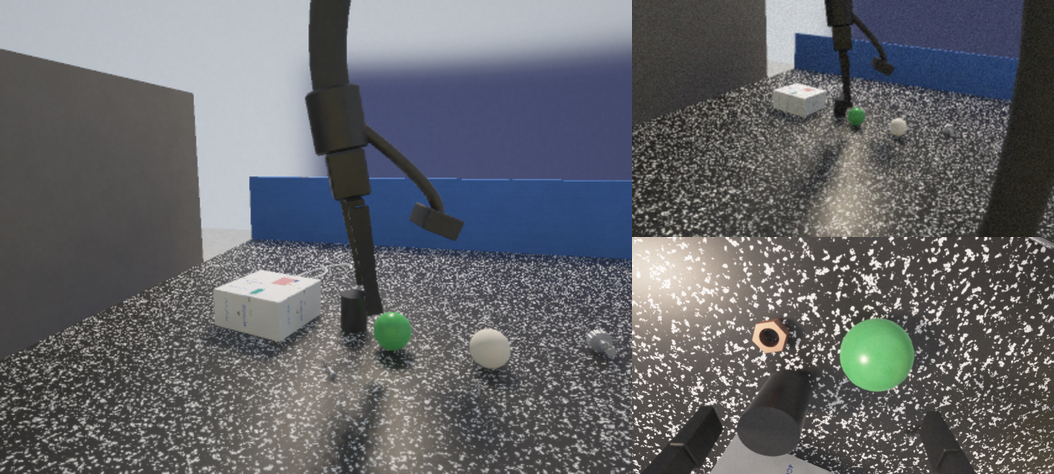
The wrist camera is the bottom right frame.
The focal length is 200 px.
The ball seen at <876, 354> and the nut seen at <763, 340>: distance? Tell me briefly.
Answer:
Best guess: 77 mm.
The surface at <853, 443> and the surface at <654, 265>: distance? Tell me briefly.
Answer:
Best guess: 186 mm.
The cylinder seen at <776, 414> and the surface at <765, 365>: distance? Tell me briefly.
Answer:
Best guess: 51 mm.
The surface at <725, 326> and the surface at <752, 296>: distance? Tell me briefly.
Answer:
Best guess: 29 mm.
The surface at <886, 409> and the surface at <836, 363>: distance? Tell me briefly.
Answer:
Best guess: 56 mm.
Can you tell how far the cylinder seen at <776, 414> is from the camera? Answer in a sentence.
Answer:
Its depth is about 105 mm.
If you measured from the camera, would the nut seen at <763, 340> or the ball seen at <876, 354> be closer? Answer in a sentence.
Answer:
It's the ball.
